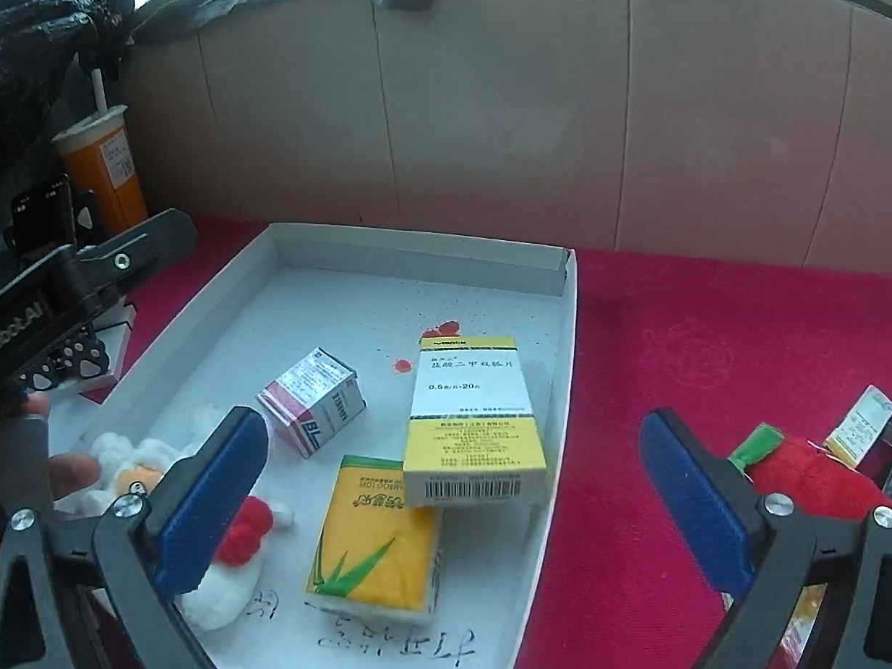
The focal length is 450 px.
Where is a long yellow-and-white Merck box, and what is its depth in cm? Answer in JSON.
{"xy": [472, 437], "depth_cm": 17.7}
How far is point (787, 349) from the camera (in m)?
0.26
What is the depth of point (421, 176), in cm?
38.5
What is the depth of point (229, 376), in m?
0.28
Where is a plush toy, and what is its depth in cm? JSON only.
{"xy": [781, 463], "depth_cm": 14.3}
